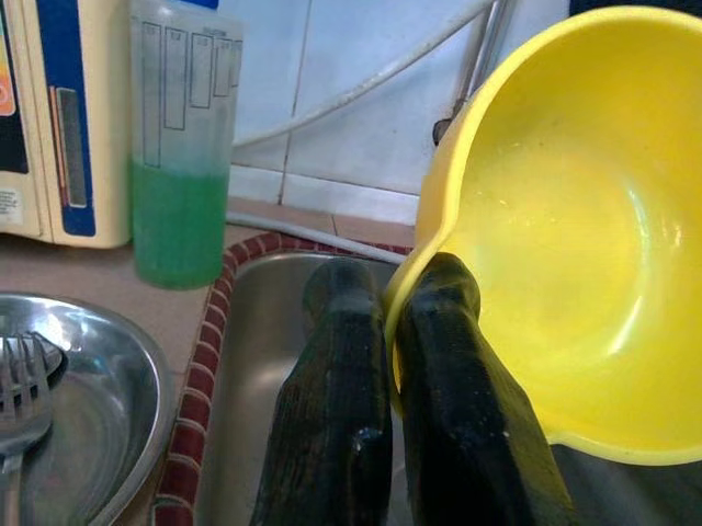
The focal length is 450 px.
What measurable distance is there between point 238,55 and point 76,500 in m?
0.23

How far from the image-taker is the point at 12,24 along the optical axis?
0.22m

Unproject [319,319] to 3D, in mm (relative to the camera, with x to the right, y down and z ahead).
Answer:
(-6, 10, 80)

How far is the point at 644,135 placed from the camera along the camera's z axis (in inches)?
5.64

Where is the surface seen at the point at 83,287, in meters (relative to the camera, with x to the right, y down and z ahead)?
(-0.169, 0.016, 0.274)

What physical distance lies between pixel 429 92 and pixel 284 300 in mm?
252

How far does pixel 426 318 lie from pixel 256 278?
0.31 m

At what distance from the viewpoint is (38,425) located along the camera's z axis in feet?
0.60

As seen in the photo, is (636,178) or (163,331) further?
(163,331)

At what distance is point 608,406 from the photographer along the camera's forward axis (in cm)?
13.2

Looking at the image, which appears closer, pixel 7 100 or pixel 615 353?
pixel 615 353

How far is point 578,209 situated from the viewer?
15.4cm

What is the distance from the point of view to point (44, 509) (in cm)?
15.3

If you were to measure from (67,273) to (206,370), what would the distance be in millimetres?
120

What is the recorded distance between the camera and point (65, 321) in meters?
0.21

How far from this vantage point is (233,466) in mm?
337

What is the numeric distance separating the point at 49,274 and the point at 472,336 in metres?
0.29

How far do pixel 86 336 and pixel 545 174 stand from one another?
0.21 metres

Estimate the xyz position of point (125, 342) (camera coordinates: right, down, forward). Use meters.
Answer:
(-0.107, 0.038, 0.206)

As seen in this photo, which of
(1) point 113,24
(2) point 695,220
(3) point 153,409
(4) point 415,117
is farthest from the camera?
(4) point 415,117

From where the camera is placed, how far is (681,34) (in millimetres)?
105

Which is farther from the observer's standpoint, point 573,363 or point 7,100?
point 7,100

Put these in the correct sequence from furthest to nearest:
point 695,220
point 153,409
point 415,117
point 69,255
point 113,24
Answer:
point 415,117 > point 69,255 > point 113,24 > point 153,409 > point 695,220
